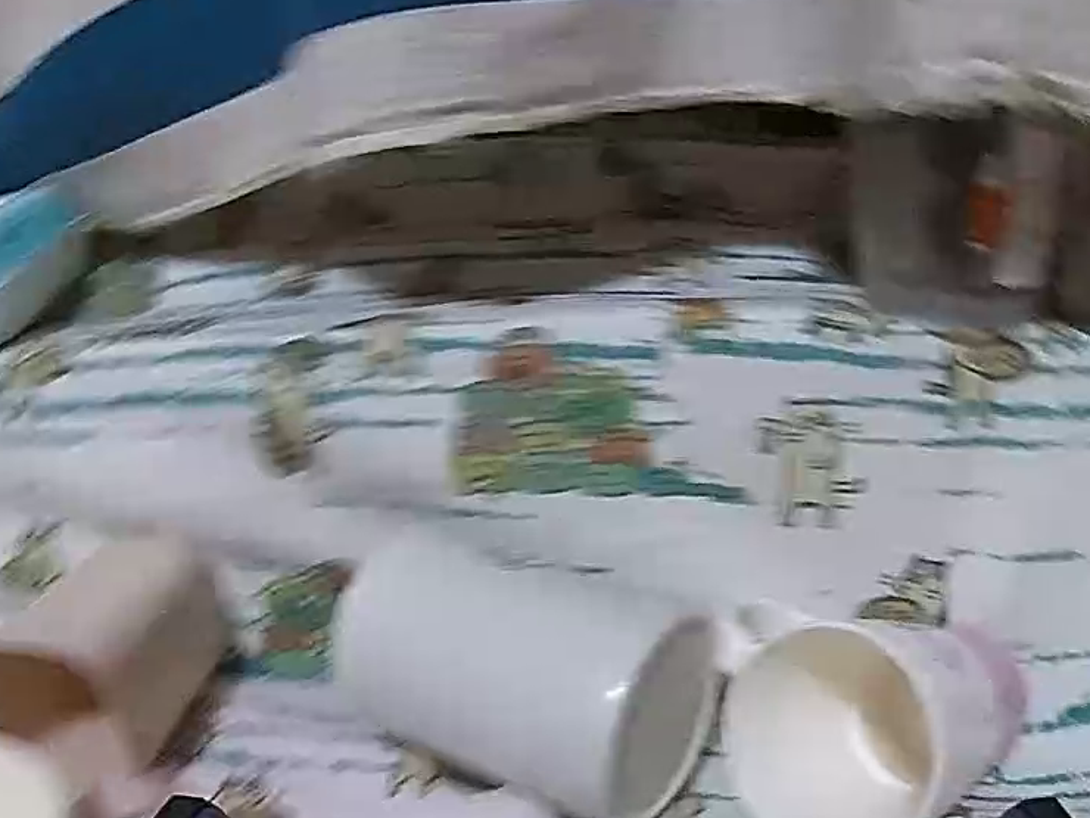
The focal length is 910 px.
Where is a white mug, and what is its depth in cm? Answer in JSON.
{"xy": [561, 689], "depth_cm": 26.9}
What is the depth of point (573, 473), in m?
0.343
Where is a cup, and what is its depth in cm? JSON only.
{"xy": [856, 734], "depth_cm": 34.4}
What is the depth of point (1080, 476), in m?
0.342
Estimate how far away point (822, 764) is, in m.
0.326
